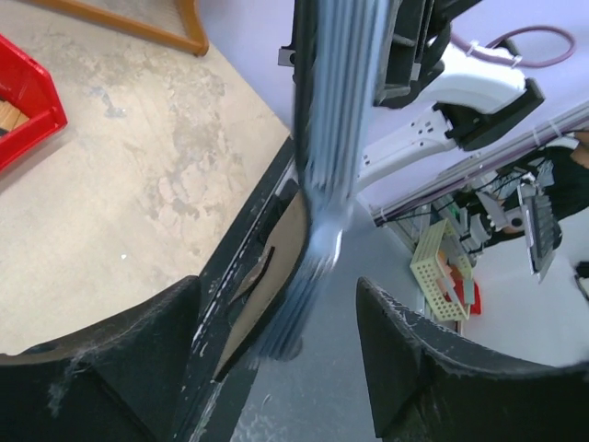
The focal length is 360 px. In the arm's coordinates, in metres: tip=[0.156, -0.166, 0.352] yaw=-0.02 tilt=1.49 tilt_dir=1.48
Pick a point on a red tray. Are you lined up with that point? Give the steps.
Red tray: at (28, 87)
Spot straight below the gripper: (56, 400)
Offset right in the image ≈ -0.153 m
Offset up in the image ≈ 0.303 m
Image right, in the arm's axes = (cos(yaw), sin(yaw)) = (cos(-0.02), sin(-0.02)) = (1.000, -0.020)
Image up, in the arm's axes = (-sin(yaw), cos(yaw)) = (0.020, 1.000)
Move = offset right × image right + offset up × image up = -0.153 × (1.000, -0.020) + 0.303 × (0.020, 1.000) = (-0.147, 0.306) m
New position = tip + move = (0.156, -0.166) + (-0.147, 0.306) = (0.009, 0.140) m
Distance to move = √((-0.147)² + 0.306²) = 0.339 m
Lined up (within 0.02 m)? 0.339 ≥ 0.02, so no
